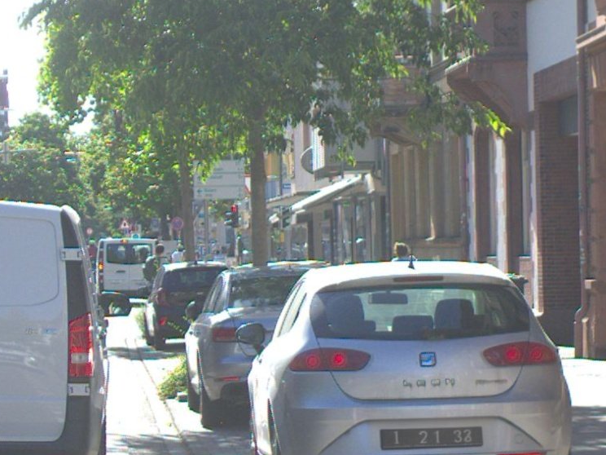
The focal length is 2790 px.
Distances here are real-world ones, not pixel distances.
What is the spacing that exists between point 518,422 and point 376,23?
52.4ft

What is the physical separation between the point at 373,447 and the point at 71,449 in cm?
169

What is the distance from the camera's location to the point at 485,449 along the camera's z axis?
15.6 m

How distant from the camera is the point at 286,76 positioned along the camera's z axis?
28888 mm

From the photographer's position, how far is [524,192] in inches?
1766

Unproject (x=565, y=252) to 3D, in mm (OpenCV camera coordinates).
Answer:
(3837, 359, 41132)

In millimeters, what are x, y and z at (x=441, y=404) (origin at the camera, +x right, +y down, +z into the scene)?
(777, 981, 15658)

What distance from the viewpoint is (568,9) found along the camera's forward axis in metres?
40.3

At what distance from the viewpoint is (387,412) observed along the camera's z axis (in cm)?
1560

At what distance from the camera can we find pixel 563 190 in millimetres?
41195

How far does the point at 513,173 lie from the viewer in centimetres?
4752

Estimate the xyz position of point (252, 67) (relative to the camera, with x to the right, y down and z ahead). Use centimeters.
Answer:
(-51, -162, 2852)

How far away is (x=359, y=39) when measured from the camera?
28419 millimetres

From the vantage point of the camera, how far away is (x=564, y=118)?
4080 centimetres
